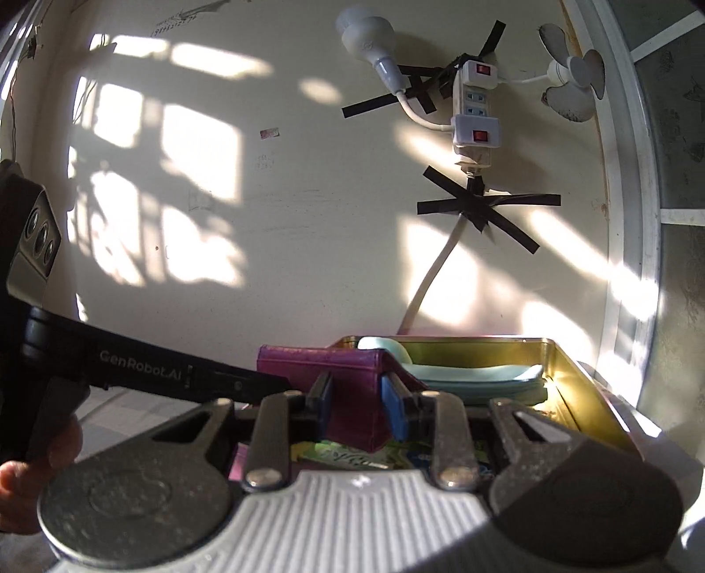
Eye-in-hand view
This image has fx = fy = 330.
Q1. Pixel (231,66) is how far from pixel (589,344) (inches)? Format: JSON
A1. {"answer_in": 31.1}

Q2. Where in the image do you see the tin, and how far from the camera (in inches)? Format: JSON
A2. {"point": [568, 378], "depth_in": 12.6}

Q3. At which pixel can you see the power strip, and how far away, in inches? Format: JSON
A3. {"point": [474, 115], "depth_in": 14.1}

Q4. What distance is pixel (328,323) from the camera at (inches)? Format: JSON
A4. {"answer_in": 19.7}

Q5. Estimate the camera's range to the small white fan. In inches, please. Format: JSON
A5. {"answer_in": 10.1}

